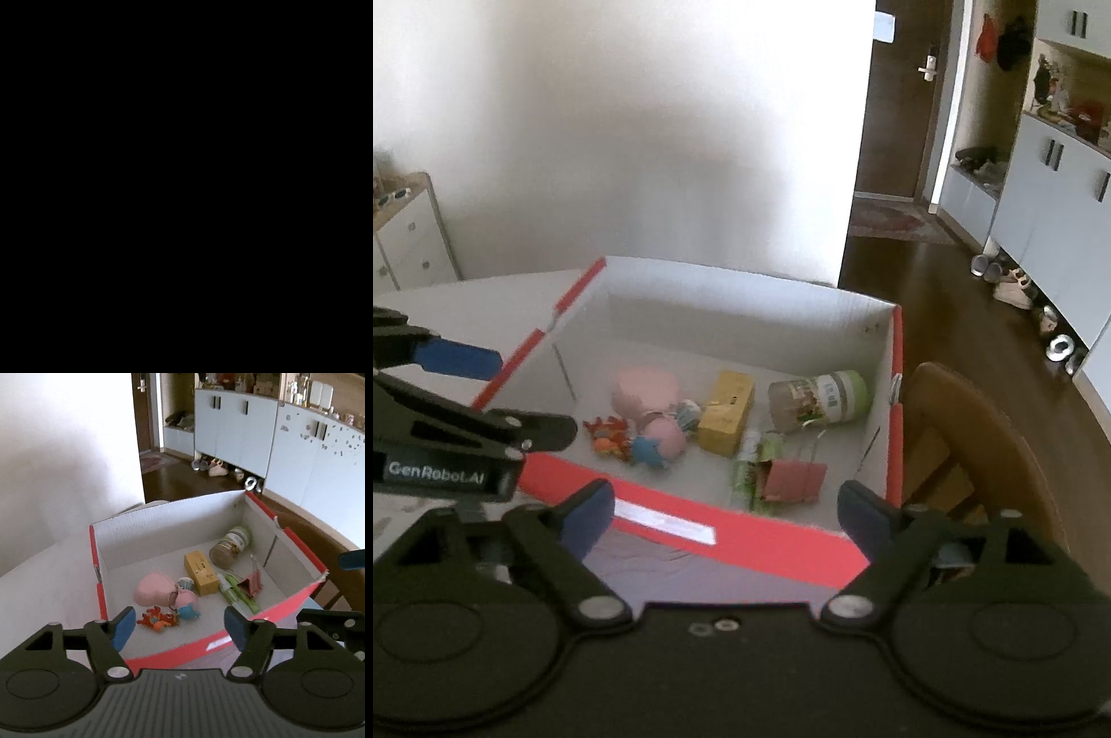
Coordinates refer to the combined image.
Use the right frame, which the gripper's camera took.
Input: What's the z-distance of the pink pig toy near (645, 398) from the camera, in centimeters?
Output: 36.3
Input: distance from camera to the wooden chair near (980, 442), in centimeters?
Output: 37.0
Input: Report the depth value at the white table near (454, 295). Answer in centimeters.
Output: 52.2
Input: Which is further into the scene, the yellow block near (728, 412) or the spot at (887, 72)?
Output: spot at (887, 72)
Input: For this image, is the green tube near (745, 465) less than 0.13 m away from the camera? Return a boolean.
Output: False
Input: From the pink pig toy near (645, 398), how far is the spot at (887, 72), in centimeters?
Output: 276.8
